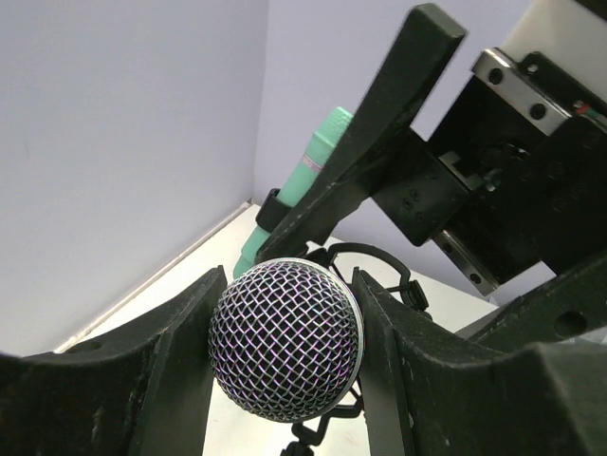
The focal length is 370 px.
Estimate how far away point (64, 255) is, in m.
0.546
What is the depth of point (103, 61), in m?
0.486
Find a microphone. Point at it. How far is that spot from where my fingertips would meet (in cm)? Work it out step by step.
Where the fingertips would meet: at (290, 279), depth: about 14.9 cm
Microphone: at (285, 337), depth: about 9.9 cm
Ahead = object depth - fingertip depth = 9.9 - 14.9 = -5.0 cm
Right of the fingertips: about 0.1 cm
Down from the fingertips: about 0.9 cm
Straight-line distance = sqrt(ahead^2 + right^2 + down^2) = sqrt((-5.0)^2 + 0.1^2 + 0.9^2) = 5.1 cm
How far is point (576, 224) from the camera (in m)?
0.131
